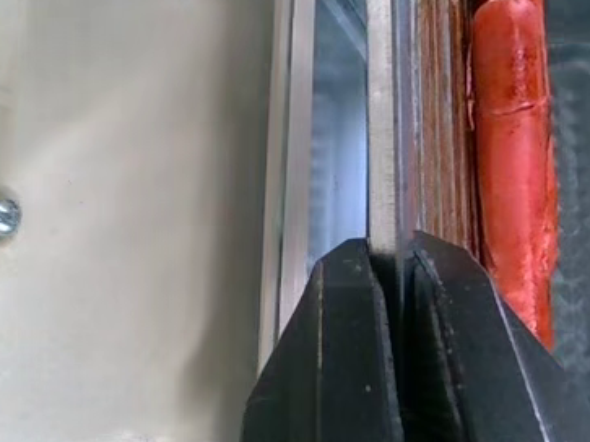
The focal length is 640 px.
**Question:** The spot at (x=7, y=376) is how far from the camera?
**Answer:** approximately 0.178 m

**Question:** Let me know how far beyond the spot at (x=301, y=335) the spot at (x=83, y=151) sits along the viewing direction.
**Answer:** approximately 0.150 m

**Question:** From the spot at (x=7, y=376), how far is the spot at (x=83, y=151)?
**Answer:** approximately 0.077 m

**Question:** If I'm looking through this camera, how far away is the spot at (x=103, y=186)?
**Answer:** approximately 0.226 m

